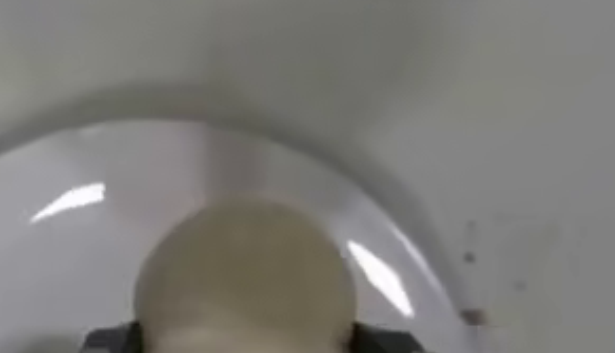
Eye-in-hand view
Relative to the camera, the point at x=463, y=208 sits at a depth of 0.38 metres.
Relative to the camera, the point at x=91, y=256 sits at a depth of 0.31 metres.
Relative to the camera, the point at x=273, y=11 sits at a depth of 0.36 metres.
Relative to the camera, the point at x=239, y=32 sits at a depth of 0.35 metres.
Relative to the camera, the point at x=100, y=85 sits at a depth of 0.33 metres.
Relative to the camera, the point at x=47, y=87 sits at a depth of 0.32 metres.
